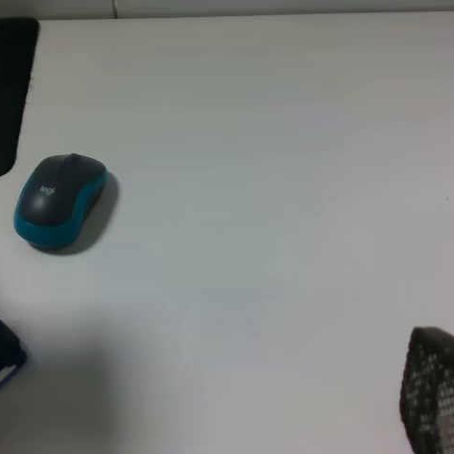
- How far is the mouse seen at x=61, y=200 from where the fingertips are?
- 12.8 inches.
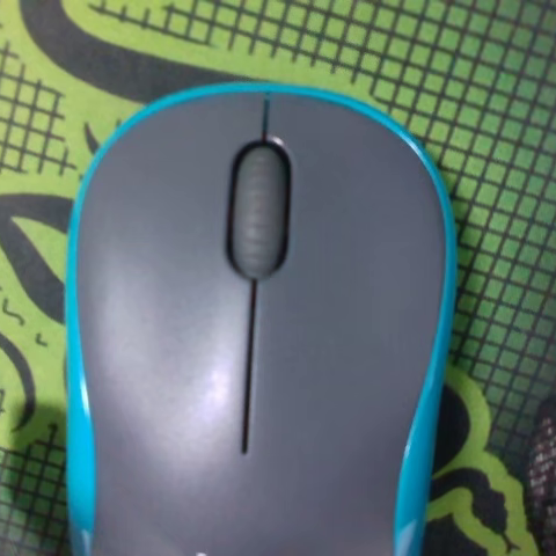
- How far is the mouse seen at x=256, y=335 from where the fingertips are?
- 1.2 inches.
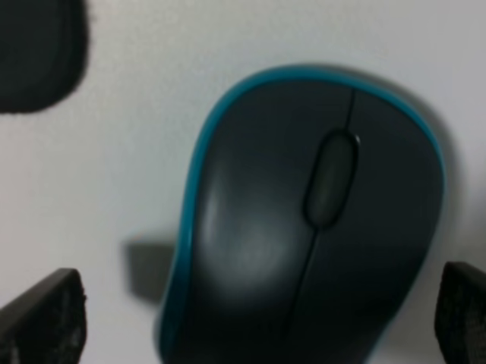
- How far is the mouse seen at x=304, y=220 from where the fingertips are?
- 1.4 inches.
